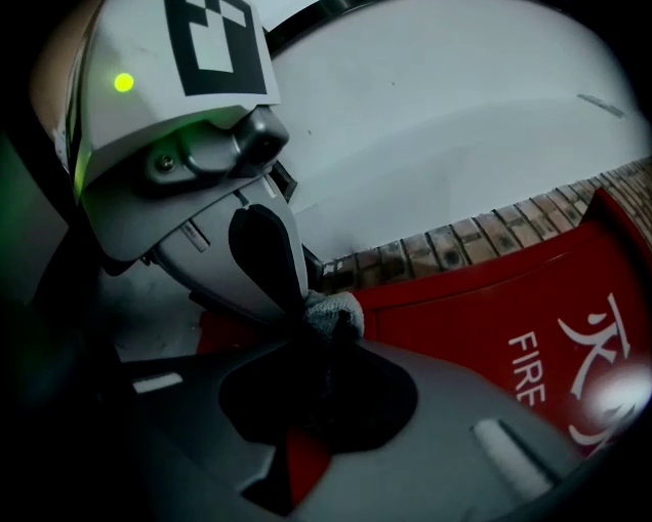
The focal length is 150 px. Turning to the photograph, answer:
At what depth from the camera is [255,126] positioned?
0.06 metres

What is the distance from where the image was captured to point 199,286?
6.6cm

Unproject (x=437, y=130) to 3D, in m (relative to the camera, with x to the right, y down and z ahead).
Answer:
(0.196, -0.226, 0.187)

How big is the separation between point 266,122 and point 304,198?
292mm

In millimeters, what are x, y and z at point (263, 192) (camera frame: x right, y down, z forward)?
(-46, -51, 106)

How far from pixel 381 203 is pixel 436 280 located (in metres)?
0.24

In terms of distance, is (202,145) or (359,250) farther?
(359,250)

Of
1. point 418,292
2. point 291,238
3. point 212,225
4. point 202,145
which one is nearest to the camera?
point 202,145

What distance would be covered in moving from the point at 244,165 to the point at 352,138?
0.36 meters

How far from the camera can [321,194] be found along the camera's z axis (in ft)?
1.02

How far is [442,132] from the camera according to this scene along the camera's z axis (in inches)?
7.16

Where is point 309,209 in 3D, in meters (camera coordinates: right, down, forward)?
(-0.036, -0.108, 0.317)

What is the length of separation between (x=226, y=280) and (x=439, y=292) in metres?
0.13

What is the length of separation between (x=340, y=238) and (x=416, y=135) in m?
0.27

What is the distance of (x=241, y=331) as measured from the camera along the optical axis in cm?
16.9

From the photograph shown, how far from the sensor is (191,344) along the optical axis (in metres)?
0.23

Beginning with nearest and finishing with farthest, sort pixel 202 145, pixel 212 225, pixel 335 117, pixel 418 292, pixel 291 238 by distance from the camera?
pixel 202 145
pixel 212 225
pixel 418 292
pixel 291 238
pixel 335 117

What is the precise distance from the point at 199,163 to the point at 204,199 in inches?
0.81

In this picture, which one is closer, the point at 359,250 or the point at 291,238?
the point at 291,238

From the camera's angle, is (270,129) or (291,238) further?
(291,238)

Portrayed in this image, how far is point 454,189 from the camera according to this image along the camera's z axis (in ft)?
0.78

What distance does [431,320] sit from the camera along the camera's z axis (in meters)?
0.08

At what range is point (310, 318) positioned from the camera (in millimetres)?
82
